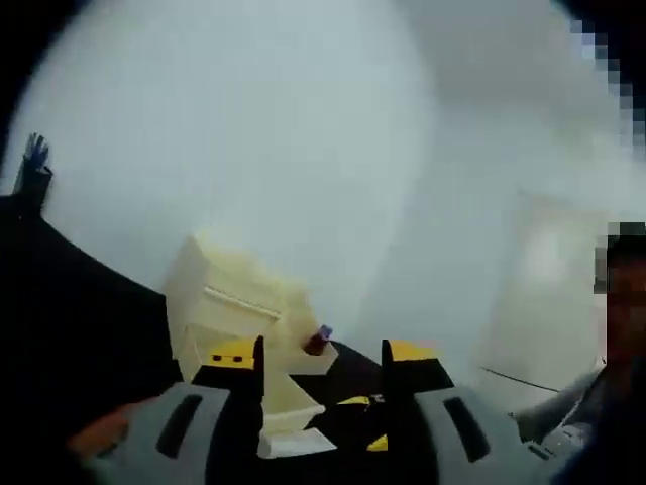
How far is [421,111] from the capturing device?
0.879m

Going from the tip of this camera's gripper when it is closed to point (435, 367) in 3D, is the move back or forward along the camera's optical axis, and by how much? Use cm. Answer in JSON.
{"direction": "back", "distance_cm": 5.4}

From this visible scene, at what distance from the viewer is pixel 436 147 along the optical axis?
0.925 m

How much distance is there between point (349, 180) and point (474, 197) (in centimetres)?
55.7

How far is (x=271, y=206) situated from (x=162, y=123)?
32.1 centimetres

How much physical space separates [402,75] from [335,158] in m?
0.636

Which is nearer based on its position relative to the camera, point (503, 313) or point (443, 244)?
point (503, 313)

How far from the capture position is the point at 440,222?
789mm

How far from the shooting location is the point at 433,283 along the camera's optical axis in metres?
0.716

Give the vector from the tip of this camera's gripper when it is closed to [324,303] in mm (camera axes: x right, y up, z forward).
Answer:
(-4, -151, 576)

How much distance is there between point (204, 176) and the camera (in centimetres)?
36.4

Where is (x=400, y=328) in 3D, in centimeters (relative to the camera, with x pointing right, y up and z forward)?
(27.5, -31.8, 72.1)

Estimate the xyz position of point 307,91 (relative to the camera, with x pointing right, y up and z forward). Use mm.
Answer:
(-51, 404, 461)

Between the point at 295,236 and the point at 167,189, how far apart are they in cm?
34.2

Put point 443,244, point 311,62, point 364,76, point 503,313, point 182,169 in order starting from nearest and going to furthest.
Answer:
point 182,169 → point 311,62 → point 503,313 → point 364,76 → point 443,244

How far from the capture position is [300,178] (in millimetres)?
525

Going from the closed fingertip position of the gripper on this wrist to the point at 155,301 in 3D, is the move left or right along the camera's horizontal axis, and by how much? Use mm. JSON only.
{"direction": "left", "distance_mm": 327}

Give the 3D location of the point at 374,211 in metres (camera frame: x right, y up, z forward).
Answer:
(0.178, 0.117, 0.764)

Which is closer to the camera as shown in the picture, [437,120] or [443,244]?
[443,244]

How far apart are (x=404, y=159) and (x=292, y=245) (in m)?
0.633

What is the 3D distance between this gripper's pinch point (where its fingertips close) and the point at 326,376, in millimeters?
374

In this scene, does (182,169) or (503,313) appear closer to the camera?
(182,169)

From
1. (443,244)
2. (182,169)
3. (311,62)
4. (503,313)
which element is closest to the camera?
(182,169)

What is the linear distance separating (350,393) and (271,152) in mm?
557

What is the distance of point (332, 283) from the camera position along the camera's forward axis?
700mm

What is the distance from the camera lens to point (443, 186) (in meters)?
0.835

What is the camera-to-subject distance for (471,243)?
0.676m
